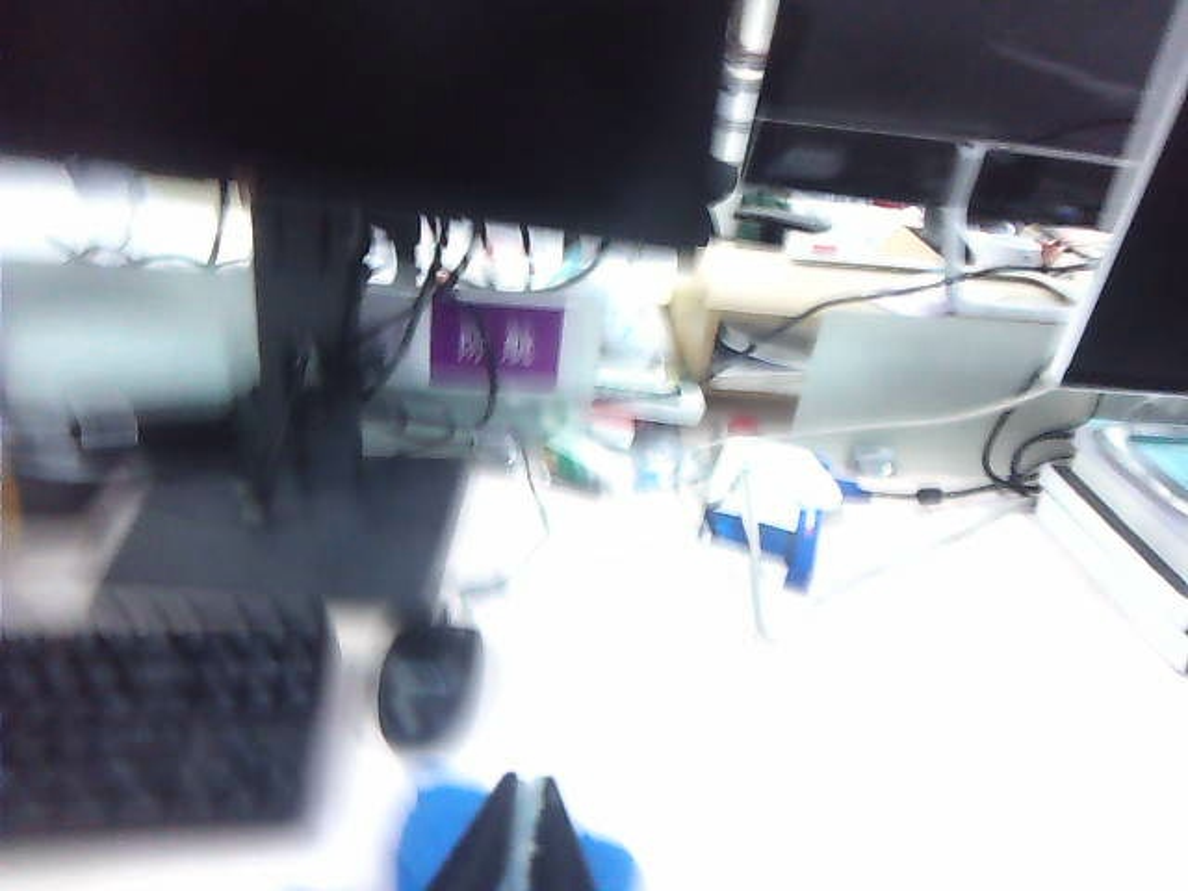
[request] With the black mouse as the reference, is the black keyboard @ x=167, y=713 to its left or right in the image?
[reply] Left
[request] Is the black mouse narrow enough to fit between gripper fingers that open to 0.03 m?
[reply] No
